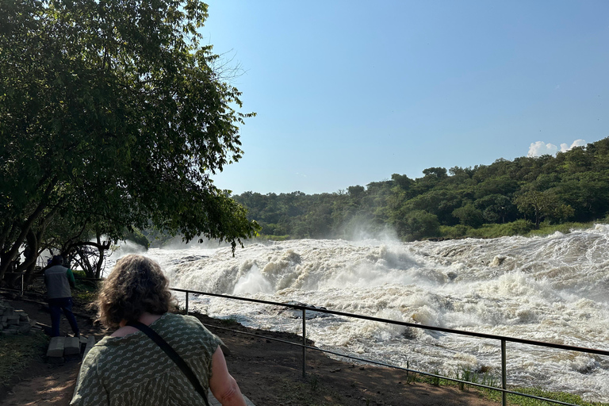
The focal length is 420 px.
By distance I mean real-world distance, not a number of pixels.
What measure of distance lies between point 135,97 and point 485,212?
140 feet

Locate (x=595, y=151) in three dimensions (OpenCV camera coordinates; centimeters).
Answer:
(3444, -616, 5012)

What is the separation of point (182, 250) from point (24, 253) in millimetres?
36279

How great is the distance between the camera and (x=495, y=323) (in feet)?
46.0

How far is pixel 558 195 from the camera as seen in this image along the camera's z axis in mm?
39000

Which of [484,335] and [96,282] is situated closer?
[484,335]

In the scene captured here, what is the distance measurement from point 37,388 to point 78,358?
1353 millimetres

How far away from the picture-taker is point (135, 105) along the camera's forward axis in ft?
27.0

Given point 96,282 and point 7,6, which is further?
point 96,282

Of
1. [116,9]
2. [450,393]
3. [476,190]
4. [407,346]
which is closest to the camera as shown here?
[450,393]

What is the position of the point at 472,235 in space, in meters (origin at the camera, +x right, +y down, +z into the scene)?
(16.42, 3.22, 41.41)

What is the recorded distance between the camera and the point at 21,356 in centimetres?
595

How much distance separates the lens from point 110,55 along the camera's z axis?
902cm

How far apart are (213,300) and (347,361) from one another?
10.9m

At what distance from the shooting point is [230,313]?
15.6 m

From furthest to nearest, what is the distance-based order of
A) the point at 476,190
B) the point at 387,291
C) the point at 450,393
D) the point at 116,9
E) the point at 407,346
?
the point at 476,190, the point at 387,291, the point at 407,346, the point at 116,9, the point at 450,393

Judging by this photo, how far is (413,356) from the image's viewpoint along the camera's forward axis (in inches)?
391

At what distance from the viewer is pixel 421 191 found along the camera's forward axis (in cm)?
6362

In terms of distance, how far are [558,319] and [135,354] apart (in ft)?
50.6

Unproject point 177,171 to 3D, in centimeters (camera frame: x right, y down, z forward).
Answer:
(-277, -68, 920)

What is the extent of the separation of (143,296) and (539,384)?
900cm

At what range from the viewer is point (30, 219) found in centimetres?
894
